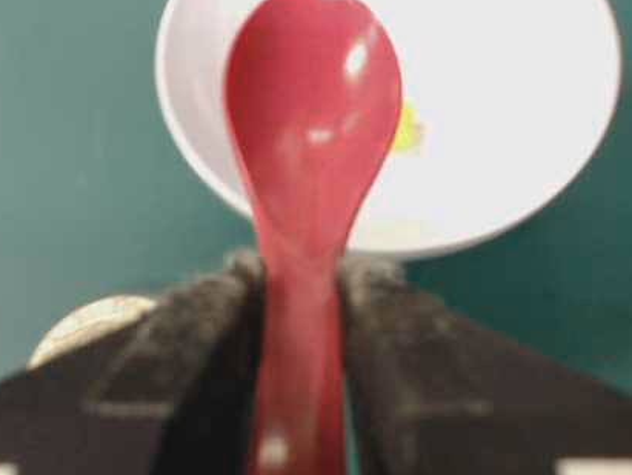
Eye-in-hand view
In this image, is the point at column 237, row 197 over 570 mm away from the camera?
No
In this image, is the point at column 489, row 228 over 200 mm away from the camera?
Yes
In this image, is the point at column 180, row 103 over 820 mm away from the camera?
No
In this image, is the point at column 5, row 171 over 200 mm away from the camera?
Yes
In this image, is the point at column 117, row 160 over 250 mm away from the camera?
Yes
In this image, is the point at column 394, row 6 over 170 mm away from the camera?
Yes
How far away from the viewer does the point at column 420, row 56 sit in mm?
The point at column 420, row 56 has a depth from the camera of 393 mm.
Based on this photo, what's the distance between the point at column 489, row 228 and the point at column 237, row 197 in mm?
The actual distance between the point at column 489, row 228 and the point at column 237, row 197 is close to 78 mm.
